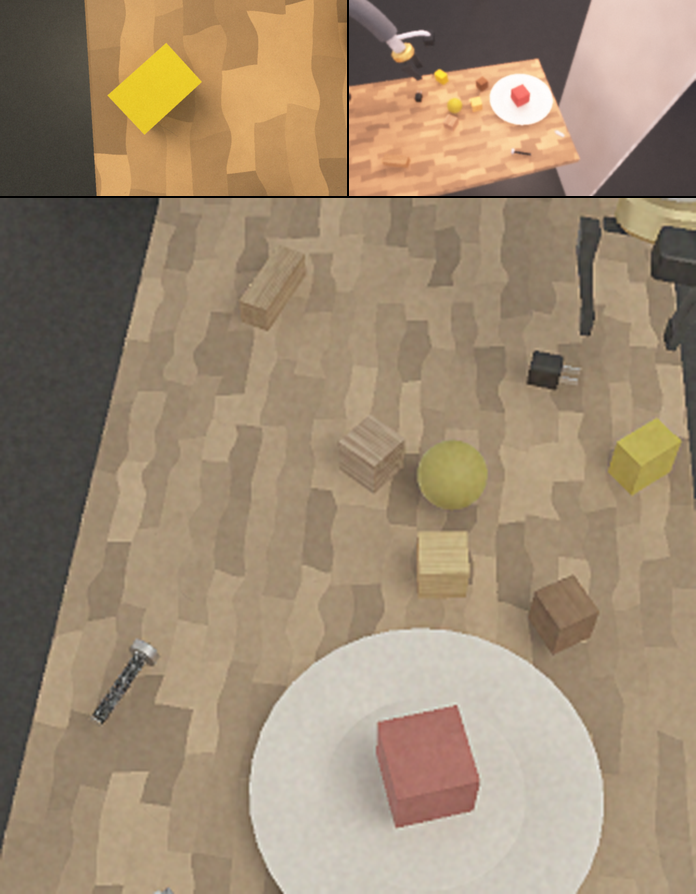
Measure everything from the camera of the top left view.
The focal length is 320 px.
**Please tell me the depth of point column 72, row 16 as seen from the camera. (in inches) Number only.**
45.3

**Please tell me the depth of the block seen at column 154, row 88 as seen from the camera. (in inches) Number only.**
6.9

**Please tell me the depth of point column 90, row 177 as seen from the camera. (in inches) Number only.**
45.1

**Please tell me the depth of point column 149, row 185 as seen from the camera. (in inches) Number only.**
8.6

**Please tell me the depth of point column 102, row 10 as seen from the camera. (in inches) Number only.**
8.6

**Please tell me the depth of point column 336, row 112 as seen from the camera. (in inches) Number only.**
8.7

